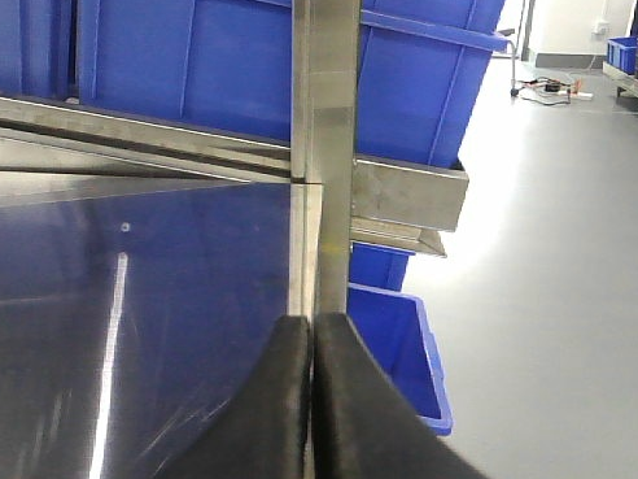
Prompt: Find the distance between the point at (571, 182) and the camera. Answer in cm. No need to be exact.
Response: About 300cm.

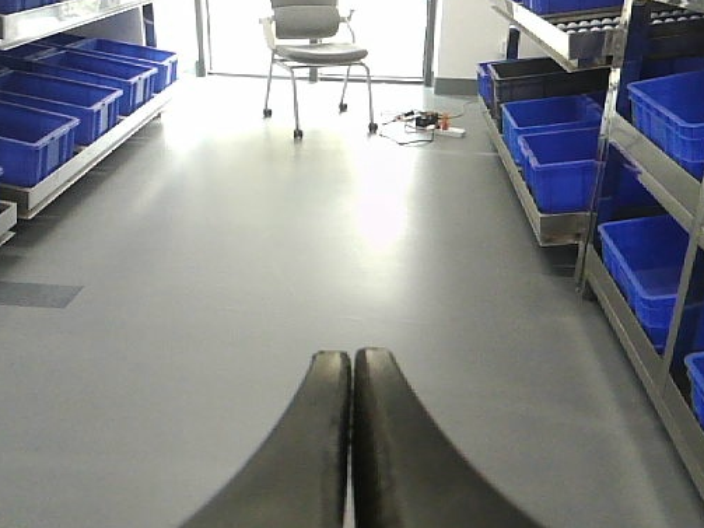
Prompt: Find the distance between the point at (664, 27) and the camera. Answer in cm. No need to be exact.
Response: About 188cm.

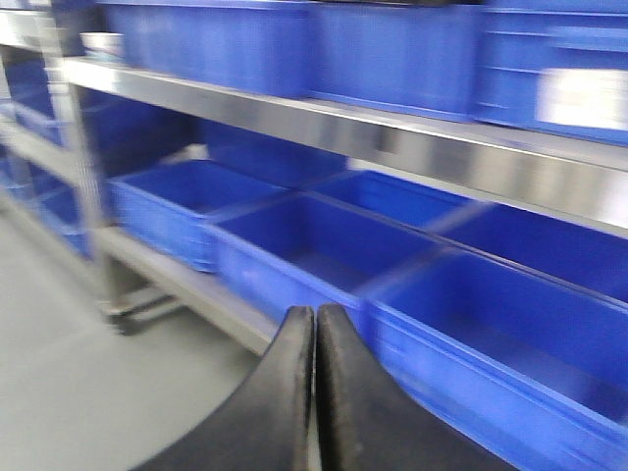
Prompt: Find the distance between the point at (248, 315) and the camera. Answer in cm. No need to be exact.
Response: About 115cm.

